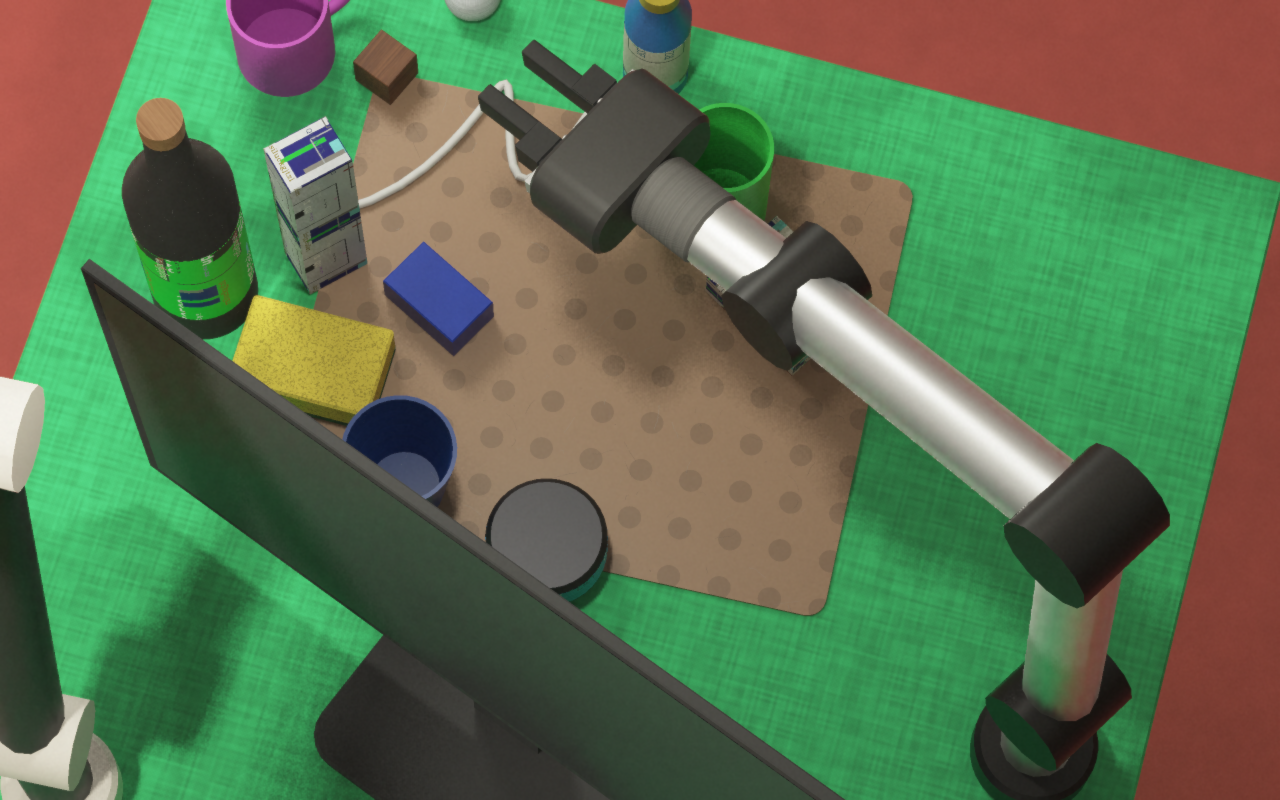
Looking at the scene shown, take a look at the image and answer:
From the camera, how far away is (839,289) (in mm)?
2208

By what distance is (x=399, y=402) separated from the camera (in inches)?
96.46

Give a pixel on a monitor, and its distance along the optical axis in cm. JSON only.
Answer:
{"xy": [439, 602], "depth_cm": 220.2}

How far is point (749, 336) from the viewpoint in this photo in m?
2.259

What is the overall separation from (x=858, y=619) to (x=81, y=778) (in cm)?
54.7

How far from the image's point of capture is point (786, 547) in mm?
2501

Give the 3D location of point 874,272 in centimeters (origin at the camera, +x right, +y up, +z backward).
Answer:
(16.9, 9.2, -257.2)

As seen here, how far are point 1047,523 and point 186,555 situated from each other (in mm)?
732

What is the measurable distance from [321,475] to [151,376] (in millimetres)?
148

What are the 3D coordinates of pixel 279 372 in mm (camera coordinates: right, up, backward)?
(-253, 19, -2501)

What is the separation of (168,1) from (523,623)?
73.9cm

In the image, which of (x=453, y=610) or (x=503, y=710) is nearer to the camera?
(x=453, y=610)

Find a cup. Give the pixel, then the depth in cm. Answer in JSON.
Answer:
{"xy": [407, 442], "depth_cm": 250.2}

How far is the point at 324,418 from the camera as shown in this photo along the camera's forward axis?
99.28 inches

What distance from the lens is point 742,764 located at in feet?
6.693

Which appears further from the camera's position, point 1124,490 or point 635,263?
point 635,263

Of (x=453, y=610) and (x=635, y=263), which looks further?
(x=635, y=263)

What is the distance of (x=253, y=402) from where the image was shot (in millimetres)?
2084

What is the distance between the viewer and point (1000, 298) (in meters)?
2.569
